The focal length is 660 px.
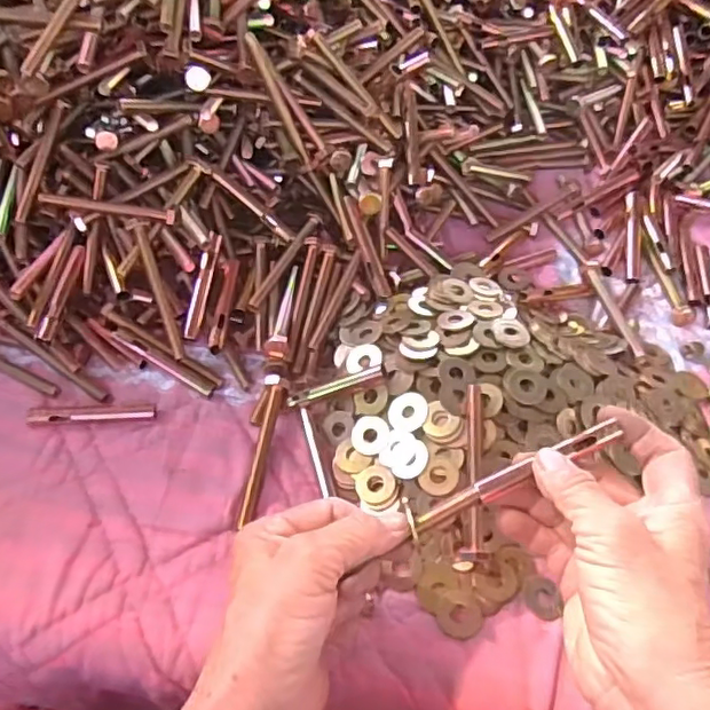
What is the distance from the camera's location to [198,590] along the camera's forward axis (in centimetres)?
37.9

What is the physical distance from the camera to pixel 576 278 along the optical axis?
21.72 inches

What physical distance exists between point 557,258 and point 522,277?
1.75 inches

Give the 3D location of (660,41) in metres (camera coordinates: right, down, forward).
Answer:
(0.295, -0.303, 0.641)

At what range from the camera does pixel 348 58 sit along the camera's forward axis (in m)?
0.57

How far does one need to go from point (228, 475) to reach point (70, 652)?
0.13 meters

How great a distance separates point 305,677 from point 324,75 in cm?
44.4

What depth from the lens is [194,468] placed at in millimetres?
430

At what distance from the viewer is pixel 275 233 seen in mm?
528

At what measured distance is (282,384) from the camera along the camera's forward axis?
1.497 ft

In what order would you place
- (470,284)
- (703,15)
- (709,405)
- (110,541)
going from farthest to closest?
1. (703,15)
2. (470,284)
3. (709,405)
4. (110,541)

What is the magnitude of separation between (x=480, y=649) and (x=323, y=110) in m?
0.41

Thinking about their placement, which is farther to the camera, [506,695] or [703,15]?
[703,15]

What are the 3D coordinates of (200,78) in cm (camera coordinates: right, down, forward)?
(-11.2, -20.0, 48.1)

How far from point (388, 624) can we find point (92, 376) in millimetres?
271

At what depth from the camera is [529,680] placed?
354mm

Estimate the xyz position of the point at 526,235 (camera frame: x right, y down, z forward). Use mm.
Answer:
(149, -104, 578)

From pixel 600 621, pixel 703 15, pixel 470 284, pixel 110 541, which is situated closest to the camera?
pixel 600 621

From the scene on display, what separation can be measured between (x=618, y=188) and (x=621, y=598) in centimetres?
44.1

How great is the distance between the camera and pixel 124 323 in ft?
1.59

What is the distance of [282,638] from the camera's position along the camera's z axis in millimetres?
268

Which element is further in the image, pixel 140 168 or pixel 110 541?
pixel 140 168

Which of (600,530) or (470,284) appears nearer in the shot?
(600,530)
